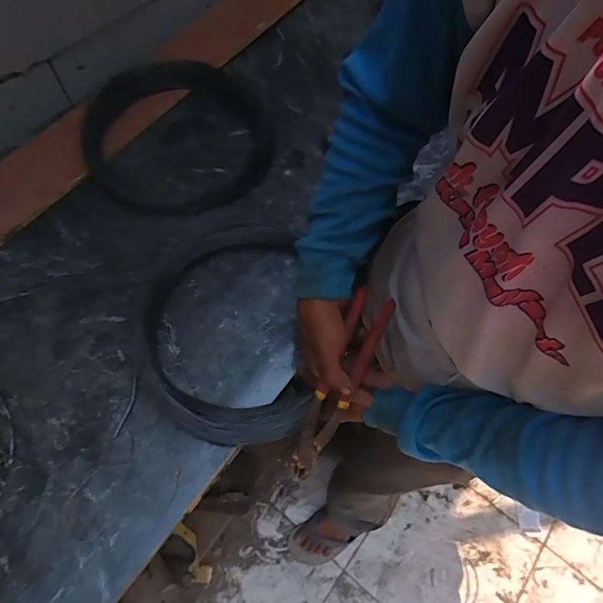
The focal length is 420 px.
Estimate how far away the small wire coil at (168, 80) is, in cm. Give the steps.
Opposite edges: (80, 137), (276, 137)
Actual size ≈ 32.6 cm
Size in the image = 276 - 80 = 196 px
Distance from the camera = focal length × actual size / size in the image = 420 × 32.6 / 196 = 69.9 cm
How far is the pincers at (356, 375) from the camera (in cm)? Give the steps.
Opposite edges: (365, 287), (290, 465)
Actual size ≈ 21.2 cm
Size in the image = √((365 - 290)² + (465 - 287)²) = 193 px
Distance from the camera = focal length × actual size / size in the image = 420 × 21.2 / 193 = 46.1 cm
